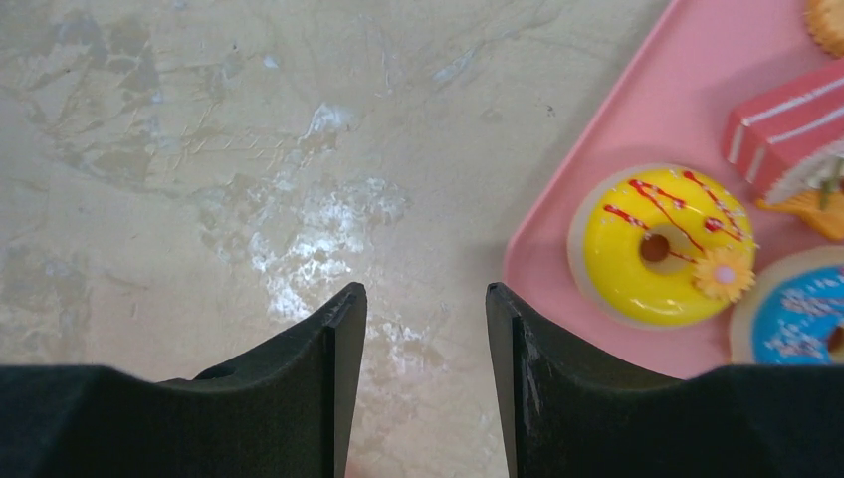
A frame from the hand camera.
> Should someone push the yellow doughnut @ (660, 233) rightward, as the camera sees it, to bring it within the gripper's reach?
No.
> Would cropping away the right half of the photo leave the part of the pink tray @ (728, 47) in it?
No.
